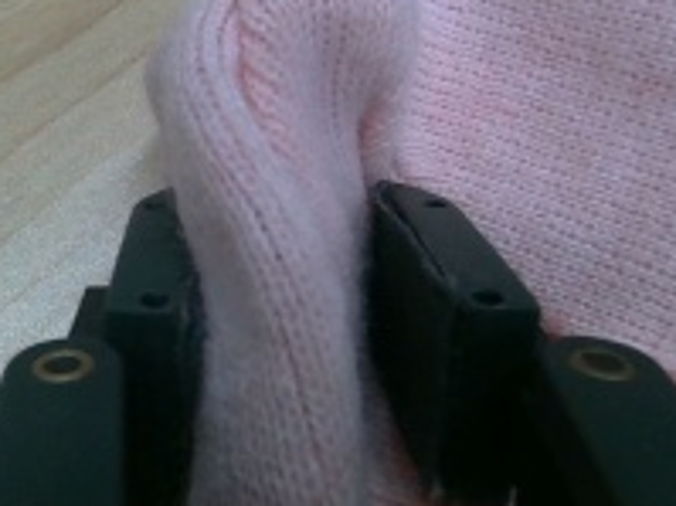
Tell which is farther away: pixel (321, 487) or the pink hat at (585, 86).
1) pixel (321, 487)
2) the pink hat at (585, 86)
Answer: 2)
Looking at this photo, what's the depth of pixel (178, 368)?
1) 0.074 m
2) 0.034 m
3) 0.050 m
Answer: 1)
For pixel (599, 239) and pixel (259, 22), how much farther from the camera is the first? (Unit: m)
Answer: 0.021 m
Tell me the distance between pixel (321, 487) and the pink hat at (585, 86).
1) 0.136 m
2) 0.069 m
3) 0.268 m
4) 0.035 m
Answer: 2)
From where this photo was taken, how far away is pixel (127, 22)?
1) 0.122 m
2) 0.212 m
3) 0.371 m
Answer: 1)
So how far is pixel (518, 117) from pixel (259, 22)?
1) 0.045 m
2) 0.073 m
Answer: 1)
